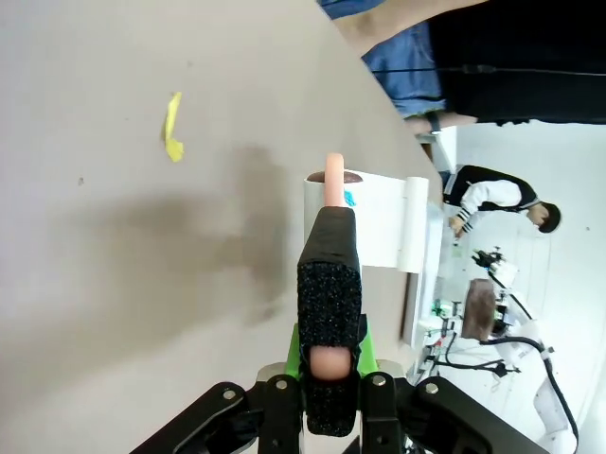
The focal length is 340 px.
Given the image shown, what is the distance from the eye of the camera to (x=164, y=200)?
0.184 m

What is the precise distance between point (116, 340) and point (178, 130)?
0.124 meters

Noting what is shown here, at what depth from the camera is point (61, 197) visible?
0.129 m

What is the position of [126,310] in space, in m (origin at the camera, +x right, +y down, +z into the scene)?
(-0.095, 0.042, 0.166)

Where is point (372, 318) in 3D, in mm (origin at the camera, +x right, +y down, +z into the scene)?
(113, 140, 539)

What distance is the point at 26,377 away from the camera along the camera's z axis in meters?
0.112

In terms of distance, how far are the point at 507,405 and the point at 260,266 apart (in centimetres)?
398.6

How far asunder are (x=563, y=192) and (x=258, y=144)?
3.836 metres

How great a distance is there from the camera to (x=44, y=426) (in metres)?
0.116

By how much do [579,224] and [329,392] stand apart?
389.1 centimetres

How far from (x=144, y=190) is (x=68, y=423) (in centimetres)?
13.5

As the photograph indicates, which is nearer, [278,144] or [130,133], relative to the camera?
[130,133]

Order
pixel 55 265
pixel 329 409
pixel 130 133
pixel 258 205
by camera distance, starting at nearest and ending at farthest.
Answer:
1. pixel 329 409
2. pixel 55 265
3. pixel 130 133
4. pixel 258 205

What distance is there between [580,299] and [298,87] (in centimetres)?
379.6

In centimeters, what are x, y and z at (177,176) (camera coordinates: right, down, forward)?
(-7.3, -3.3, 19.0)

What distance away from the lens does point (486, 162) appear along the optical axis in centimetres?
340.8

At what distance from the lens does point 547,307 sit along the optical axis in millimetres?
2884

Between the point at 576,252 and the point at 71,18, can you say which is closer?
the point at 71,18

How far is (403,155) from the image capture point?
2.056 ft

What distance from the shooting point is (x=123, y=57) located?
145 mm

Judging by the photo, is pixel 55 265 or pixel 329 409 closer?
pixel 329 409

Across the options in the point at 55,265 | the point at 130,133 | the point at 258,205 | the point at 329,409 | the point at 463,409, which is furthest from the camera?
the point at 258,205

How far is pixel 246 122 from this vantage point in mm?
237
